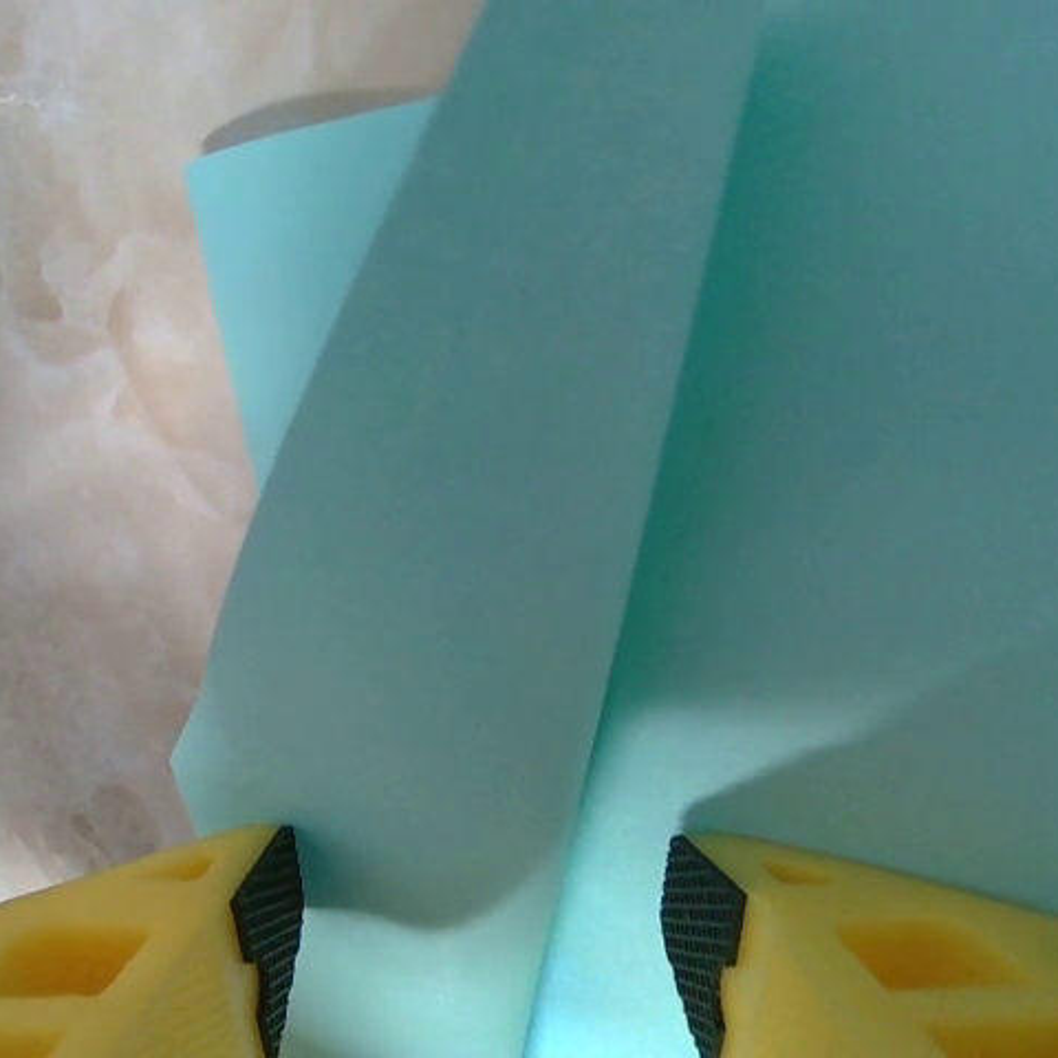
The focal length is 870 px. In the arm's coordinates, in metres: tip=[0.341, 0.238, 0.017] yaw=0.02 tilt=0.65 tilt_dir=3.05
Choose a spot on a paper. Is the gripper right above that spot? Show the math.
Paper: pixel (397, 706)
Going straight down, the gripper lands at: (502, 859)
Offset right in the picture ≈ -0.011 m
Offset up in the picture ≈ 0.018 m
Picture right, in the arm's axes = (cos(yaw), sin(yaw)) = (cos(0.02), sin(0.02)) = (1.000, 0.020)
Picture up, in the arm's axes = (-sin(yaw), cos(yaw)) = (-0.020, 1.000)
Move = offset right × picture right + offset up × picture up = -0.011 × (1.000, 0.020) + 0.018 × (-0.020, 1.000) = (-0.011, 0.018) m
Goal = tip + move = (0.341, 0.238) + (-0.011, 0.018) = (0.330, 0.256) m
Length of the move = √((-0.011)² + 0.018²) = 0.021 m
Lined up (within 0.02 m)? 0.021 ≥ 0.02, so no
